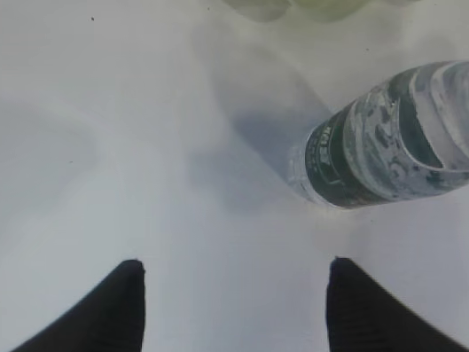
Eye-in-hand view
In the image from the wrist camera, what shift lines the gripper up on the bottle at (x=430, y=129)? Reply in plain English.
Translate 7.6 cm to the right and 2.8 cm up.
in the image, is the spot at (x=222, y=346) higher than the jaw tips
No.
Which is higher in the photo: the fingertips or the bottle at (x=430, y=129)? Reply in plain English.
In the photo, the bottle at (x=430, y=129) appears higher than the fingertips.
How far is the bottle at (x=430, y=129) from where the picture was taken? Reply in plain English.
17.1 cm or so.
